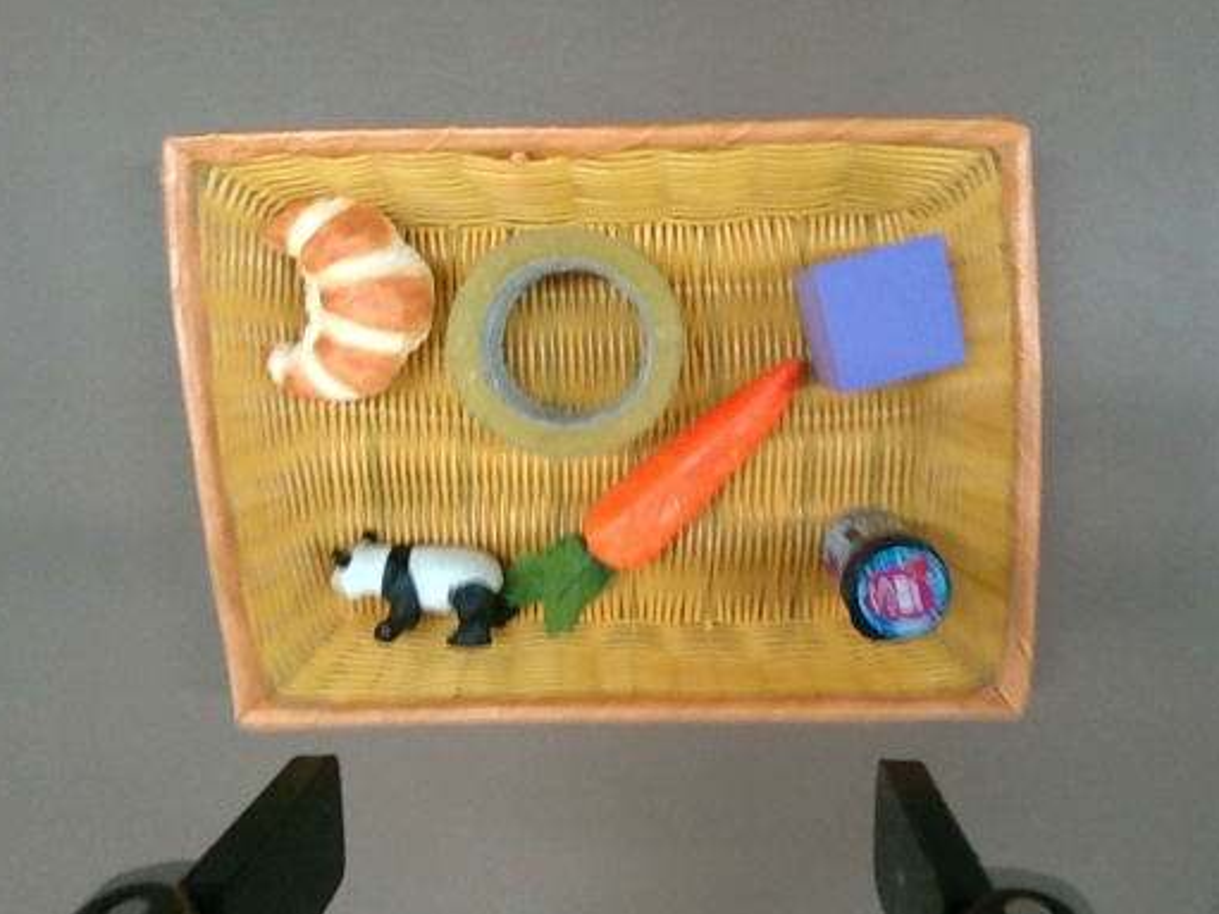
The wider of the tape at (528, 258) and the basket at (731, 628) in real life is the basket.
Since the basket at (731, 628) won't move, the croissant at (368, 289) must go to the right in the image to meet it.
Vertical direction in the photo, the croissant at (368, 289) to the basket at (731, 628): down.
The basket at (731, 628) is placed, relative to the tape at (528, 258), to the right in this shot.
